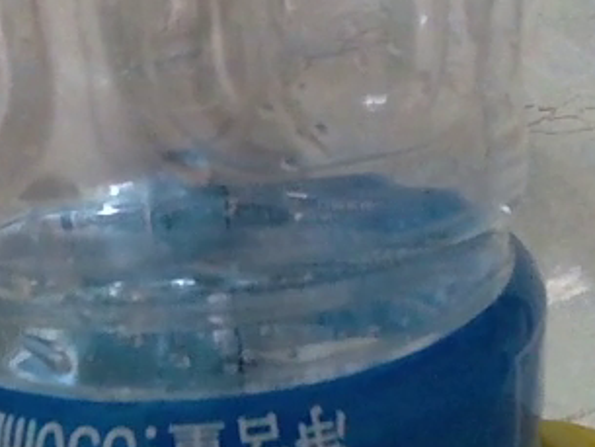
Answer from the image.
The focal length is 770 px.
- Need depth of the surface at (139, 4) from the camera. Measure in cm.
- About 9.8 cm
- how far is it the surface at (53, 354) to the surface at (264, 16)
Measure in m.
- About 0.056 m
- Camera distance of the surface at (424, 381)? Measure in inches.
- About 2.5 in
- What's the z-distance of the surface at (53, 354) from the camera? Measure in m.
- About 0.063 m
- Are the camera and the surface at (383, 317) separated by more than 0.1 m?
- No
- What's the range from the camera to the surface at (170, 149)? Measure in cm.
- About 10.3 cm
